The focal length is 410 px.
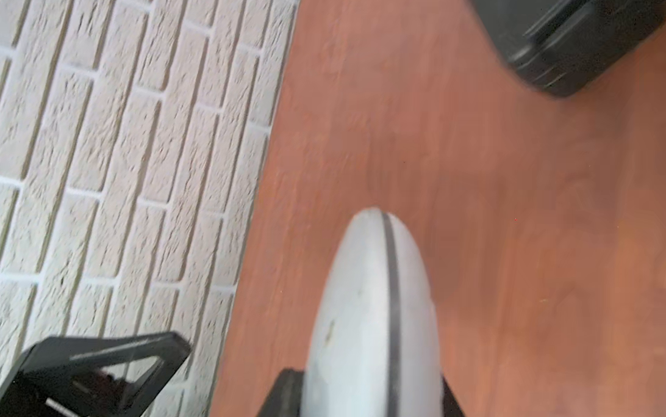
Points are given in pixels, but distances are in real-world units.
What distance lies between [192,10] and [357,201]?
1.478 feet

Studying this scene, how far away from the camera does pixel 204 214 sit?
69.3 centimetres

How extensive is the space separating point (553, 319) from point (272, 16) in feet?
2.163

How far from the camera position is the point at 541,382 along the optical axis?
0.788 ft

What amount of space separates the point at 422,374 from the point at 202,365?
2.344ft

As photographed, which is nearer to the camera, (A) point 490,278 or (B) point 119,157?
(A) point 490,278

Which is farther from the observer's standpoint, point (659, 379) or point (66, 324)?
point (66, 324)

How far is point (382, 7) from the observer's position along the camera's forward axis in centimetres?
43.9

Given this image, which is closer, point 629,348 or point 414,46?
point 629,348

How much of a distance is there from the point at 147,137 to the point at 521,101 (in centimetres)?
55.0

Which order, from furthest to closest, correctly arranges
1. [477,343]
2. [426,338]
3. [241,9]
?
[241,9], [477,343], [426,338]

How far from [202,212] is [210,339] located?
19.6cm

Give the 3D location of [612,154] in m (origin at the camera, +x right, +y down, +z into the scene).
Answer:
(0.158, -0.029, 0.220)

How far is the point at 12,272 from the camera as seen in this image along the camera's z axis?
571 mm

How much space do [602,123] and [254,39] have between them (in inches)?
24.08

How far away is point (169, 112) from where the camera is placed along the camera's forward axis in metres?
0.649

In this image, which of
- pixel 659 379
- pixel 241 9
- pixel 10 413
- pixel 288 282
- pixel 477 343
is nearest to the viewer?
pixel 659 379

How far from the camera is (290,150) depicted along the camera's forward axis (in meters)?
0.571

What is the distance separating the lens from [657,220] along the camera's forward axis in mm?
199

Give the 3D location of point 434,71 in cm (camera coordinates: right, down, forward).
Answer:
(9.0, -11.4, 34.9)

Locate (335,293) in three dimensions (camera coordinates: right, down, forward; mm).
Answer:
(1, 16, 88)

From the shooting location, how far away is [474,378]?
0.277 meters

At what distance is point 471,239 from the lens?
29.3 cm
